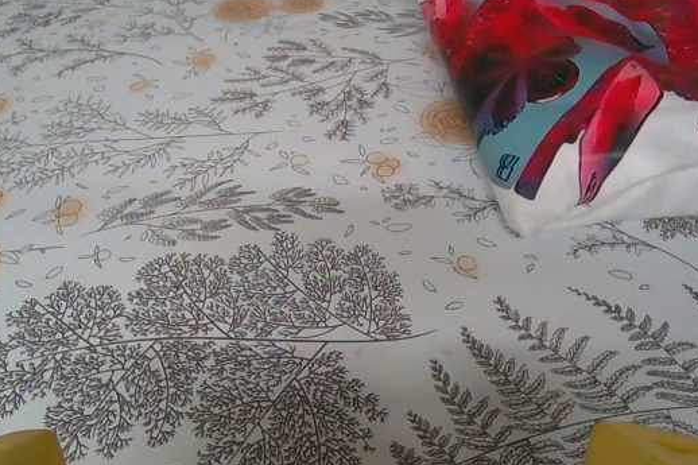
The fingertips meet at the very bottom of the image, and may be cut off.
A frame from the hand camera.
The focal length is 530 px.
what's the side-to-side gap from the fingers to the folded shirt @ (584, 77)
Right: 11.1 centimetres.
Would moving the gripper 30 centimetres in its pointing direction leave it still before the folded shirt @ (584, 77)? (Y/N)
N.
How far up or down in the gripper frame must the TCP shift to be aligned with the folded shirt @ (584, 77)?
Up: 4.5 centimetres.
